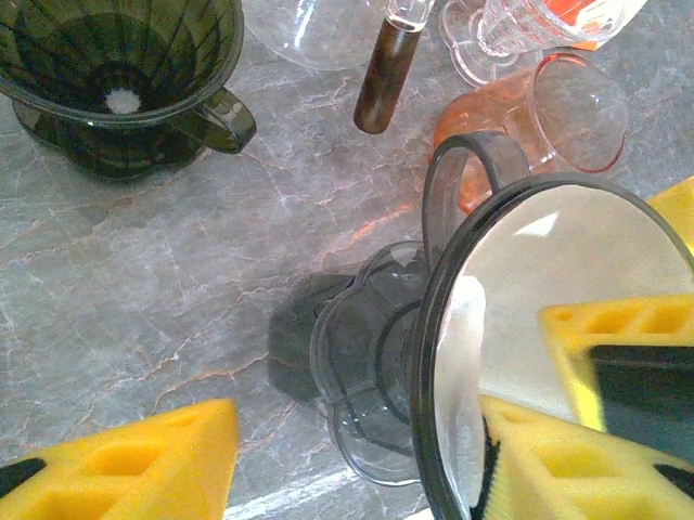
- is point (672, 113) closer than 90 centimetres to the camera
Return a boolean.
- true
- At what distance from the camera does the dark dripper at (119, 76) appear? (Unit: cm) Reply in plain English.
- From the lens, the dark dripper at (119, 76) is about 22.8 centimetres away.
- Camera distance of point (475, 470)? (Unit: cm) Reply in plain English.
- The camera is separated from point (475, 470) by 8.2 centimetres.
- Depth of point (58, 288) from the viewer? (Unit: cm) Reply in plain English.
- From the lens, point (58, 288) is about 20.9 centimetres away.
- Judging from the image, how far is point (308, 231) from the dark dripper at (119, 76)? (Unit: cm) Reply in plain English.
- Point (308, 231) and the dark dripper at (119, 76) are 13.3 centimetres apart.
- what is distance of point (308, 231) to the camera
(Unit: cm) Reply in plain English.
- Point (308, 231) lies at roughly 26.3 centimetres from the camera.
